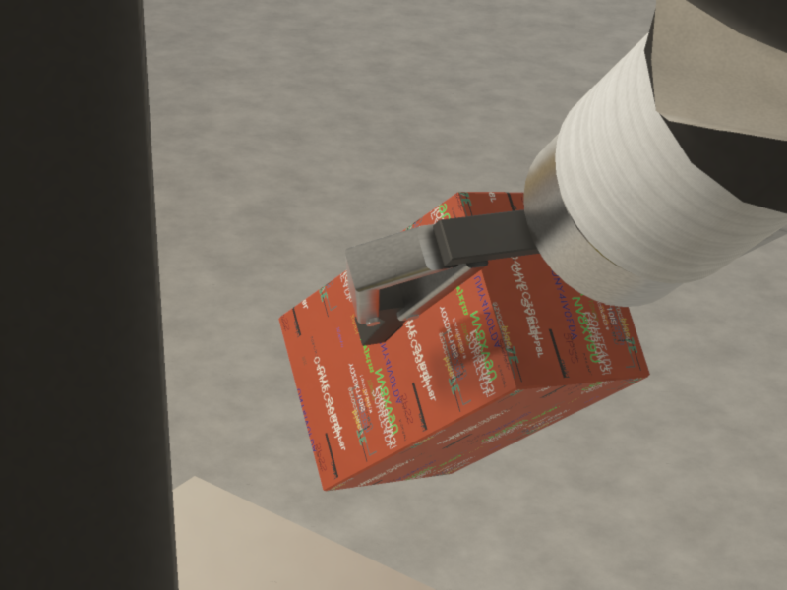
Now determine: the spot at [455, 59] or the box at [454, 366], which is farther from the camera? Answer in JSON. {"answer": "spot at [455, 59]"}
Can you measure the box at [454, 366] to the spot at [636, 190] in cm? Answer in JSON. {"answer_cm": 14.8}
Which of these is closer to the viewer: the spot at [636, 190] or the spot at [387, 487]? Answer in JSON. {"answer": "spot at [636, 190]"}
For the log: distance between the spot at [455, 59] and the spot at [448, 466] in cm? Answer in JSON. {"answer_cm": 258.7}
